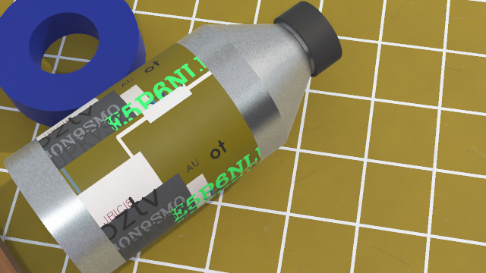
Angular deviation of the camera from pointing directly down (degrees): 23 deg
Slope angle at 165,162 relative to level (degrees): 36 deg
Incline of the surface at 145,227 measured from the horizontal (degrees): 72 deg
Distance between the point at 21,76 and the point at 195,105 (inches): 4 inches
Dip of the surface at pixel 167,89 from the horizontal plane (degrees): 8 deg
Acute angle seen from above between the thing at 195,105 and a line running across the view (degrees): 38 deg
